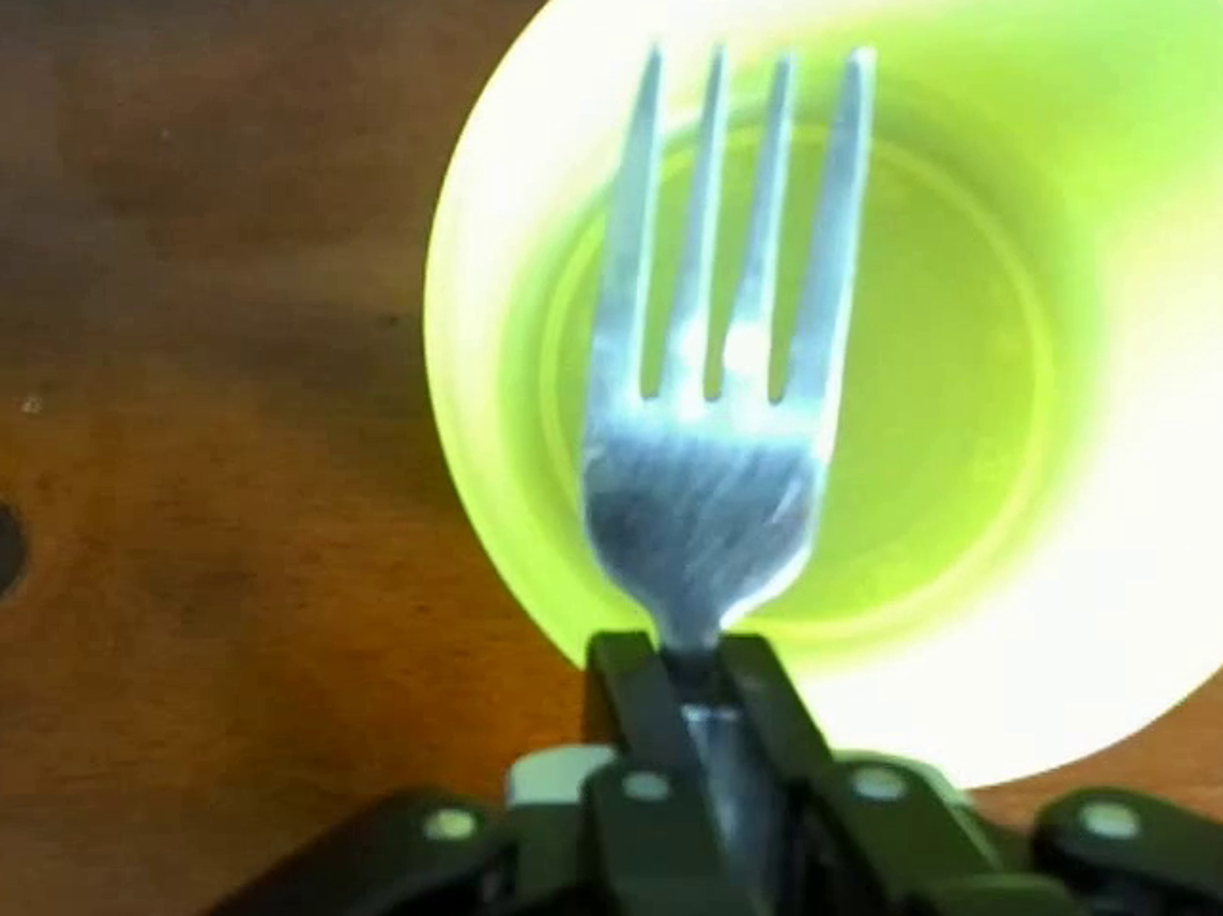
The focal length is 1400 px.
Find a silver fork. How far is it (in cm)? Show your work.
Location: (706, 466)
Edges: (595, 332), (843, 359)
Apparent size = sqrt((843 - 595)^2 + (359 - 332)^2) = 249 px
True size: about 3.0 cm
Depth = focal length * true size / apparent size = 1400 * 3.0 / 249 = 16.9 cm
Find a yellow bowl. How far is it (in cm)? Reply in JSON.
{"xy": [1105, 361], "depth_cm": 21.3}
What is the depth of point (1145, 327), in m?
0.207
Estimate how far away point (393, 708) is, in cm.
22.3
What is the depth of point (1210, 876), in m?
0.112
